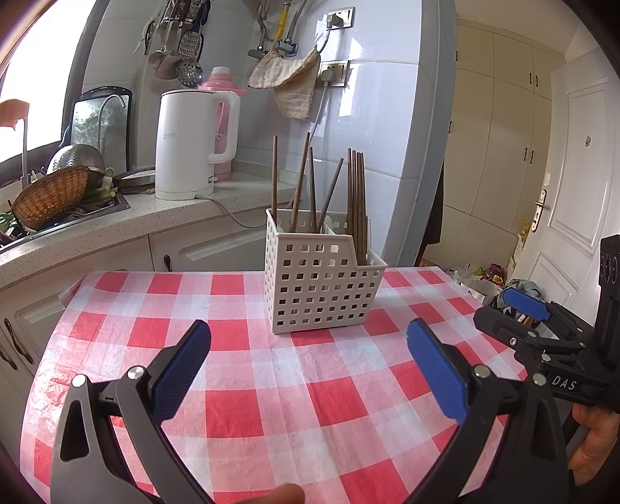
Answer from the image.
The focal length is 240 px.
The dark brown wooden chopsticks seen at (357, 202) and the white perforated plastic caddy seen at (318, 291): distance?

~14 centimeters

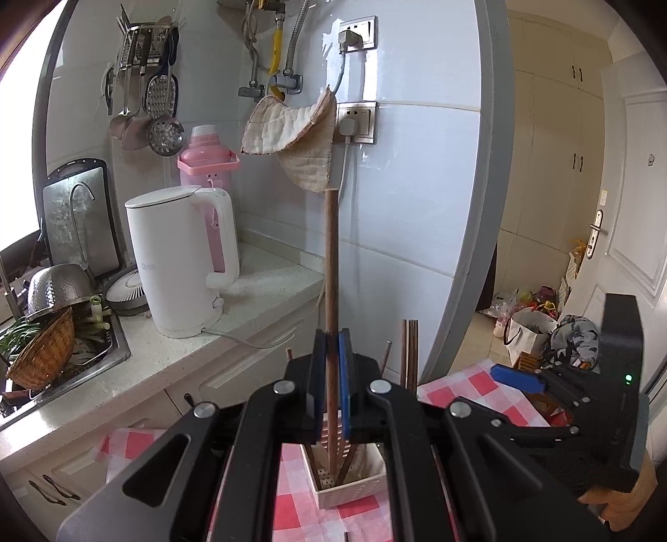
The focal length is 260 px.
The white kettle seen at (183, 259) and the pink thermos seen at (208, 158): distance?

~25 centimeters

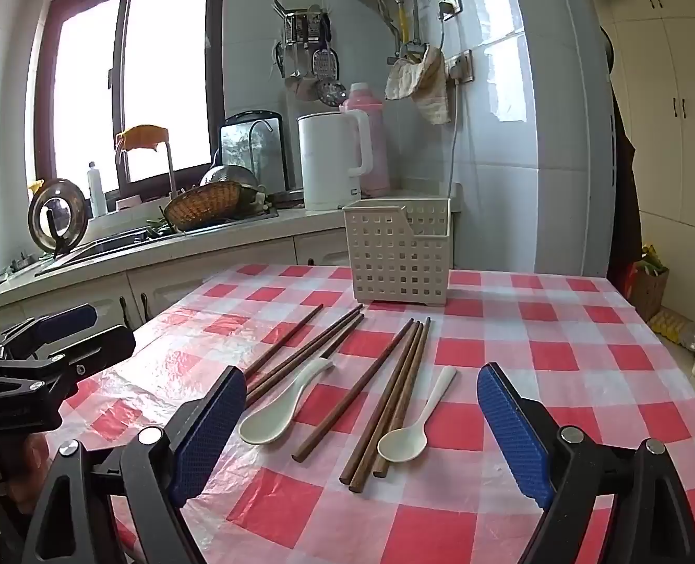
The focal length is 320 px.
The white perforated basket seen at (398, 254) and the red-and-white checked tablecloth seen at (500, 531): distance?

~37 centimeters

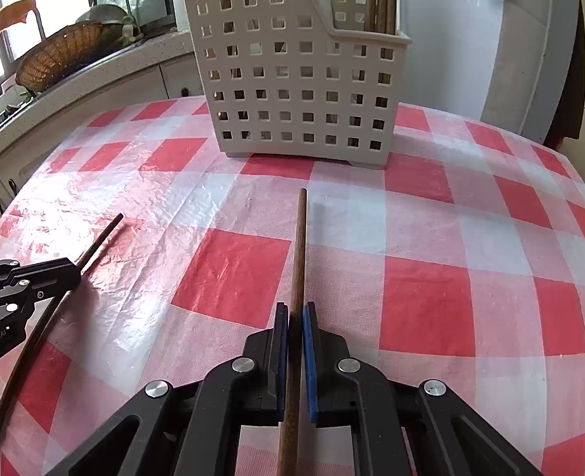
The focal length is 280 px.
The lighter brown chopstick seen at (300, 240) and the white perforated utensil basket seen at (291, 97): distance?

~10 centimeters

